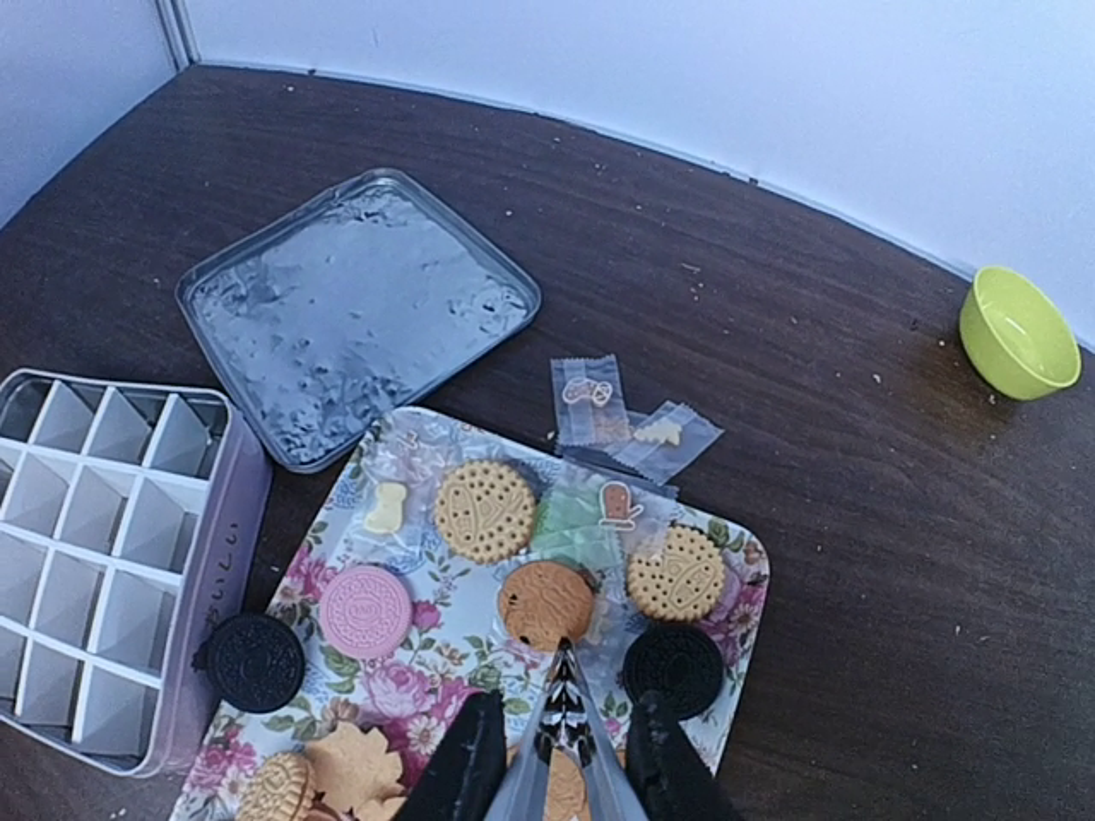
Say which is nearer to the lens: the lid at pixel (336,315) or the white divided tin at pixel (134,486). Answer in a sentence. Of the lid at pixel (336,315) and the white divided tin at pixel (134,486), the one in front from the camera's view is the white divided tin.
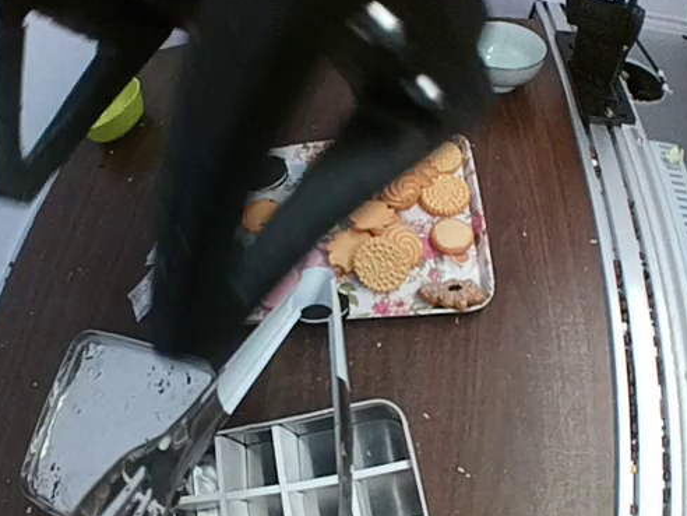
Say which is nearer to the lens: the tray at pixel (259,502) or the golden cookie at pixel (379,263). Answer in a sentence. Of the tray at pixel (259,502) and the golden cookie at pixel (379,263), the one in front from the camera's view is the tray.
